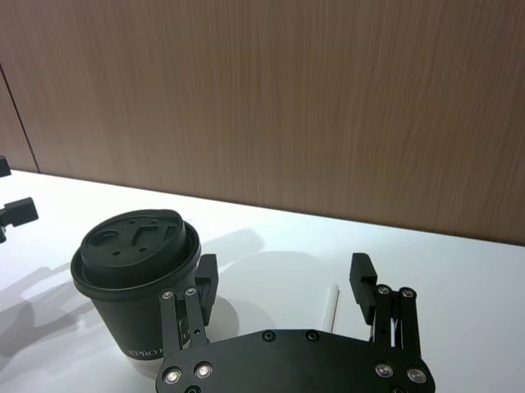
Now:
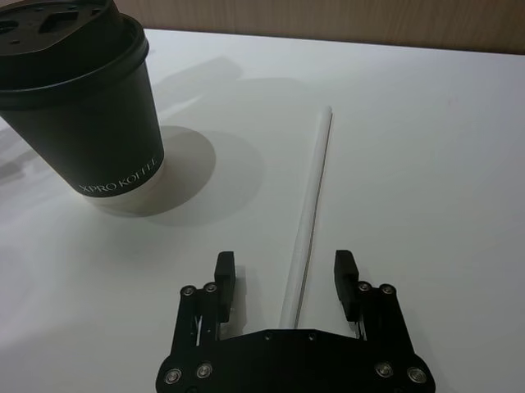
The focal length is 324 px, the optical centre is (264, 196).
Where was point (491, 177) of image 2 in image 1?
[482, 368]
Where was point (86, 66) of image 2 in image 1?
[160, 272]
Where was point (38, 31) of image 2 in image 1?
[132, 243]
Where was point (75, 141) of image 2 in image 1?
[138, 320]
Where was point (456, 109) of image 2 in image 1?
[447, 293]
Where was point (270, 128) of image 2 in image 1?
[286, 301]
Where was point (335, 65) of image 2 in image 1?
[343, 243]
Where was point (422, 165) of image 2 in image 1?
hidden
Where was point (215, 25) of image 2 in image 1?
[246, 199]
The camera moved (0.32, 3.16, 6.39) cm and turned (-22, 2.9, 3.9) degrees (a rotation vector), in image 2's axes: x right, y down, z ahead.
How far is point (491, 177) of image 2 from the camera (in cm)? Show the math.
Same point in image 1: (482, 368)
Lens distortion: small
Without the rotation = (482, 368) rotated by (22, -2.9, -3.9) degrees = (444, 215)
Parallax in x = 444 - 491 = -47 px
Pixels from centre = 444 - 264 = 180 px
Depth = (focal length * move right - pixels from centre * move ahead) / parallax = (324 * 0.32 - 180 * 6.39) / (-47) = (103.68 - 1150.2) / (-47) = -1046.52 / (-47) = 22.3 cm
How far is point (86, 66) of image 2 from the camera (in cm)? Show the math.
Same point in image 1: (160, 272)
Lens distortion: small
Without the rotation = (160, 272) rotated by (22, -2.9, -3.9) degrees = (145, 154)
Parallax in y = 154 - 66 = 88 px
Pixels from centre = 154 - 196 = -42 px
Depth = (focal length * move down - pixels from centre * move ahead) / parallax = (324 * 3.16 - (-42) * 6.39) / 88 = (1023.84 - (-268.38)) / 88 = 1292.22 / 88 = 14.7 cm
